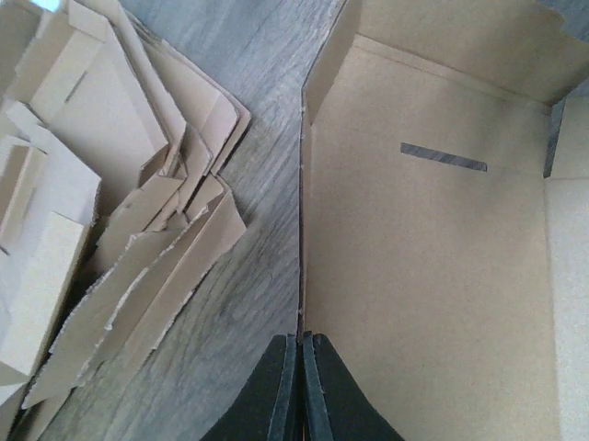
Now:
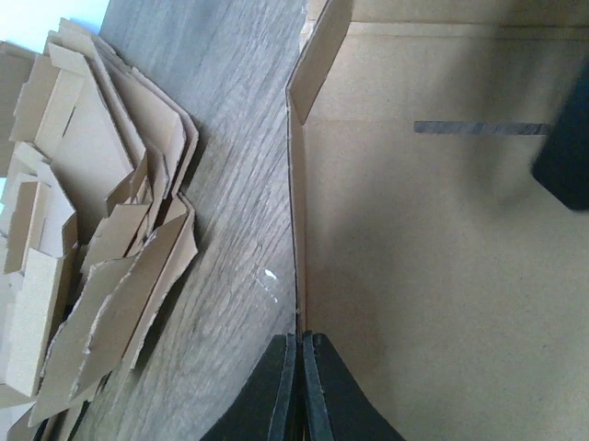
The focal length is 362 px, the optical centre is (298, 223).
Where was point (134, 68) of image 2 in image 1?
[164, 41]
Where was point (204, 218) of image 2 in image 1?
[243, 199]
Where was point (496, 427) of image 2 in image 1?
out of view
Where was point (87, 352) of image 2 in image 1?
[109, 328]
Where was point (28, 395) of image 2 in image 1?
[26, 373]
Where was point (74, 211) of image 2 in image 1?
[100, 178]
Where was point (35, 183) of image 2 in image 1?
[26, 148]
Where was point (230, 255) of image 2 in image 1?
[273, 239]
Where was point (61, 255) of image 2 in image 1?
[88, 222]
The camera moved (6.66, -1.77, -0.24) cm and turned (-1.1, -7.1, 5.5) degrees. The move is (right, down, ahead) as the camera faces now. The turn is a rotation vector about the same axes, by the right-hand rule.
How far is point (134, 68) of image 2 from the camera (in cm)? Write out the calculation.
Match in image 1: (164, 41)
Lens distortion: small
Without the rotation = (164, 41) rotated by (1.1, 7.1, -5.5) degrees = (196, 51)
Shift in x = 196 - 134 = 62 px
Pixels from centre = 196 - 298 = -102 px
Depth = (focal length * move right - pixels from centre * move ahead) / shift = (362 * 6.66 - (-102) * (-0.24)) / 62 = (2410.92 - 24.48) / 62 = 2386.44 / 62 = 38.5 cm
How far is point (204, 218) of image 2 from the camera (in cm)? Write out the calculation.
Match in image 1: (243, 199)
Lens distortion: small
Without the rotation = (243, 199) rotated by (1.1, 7.1, -5.5) degrees = (286, 196)
Shift in x = 286 - 204 = 82 px
Pixels from centre = 286 - 298 = -12 px
Depth = (focal length * move right - pixels from centre * move ahead) / shift = (362 * 6.66 - (-12) * (-0.24)) / 82 = (2410.92 - 2.88) / 82 = 2408.04 / 82 = 29.4 cm
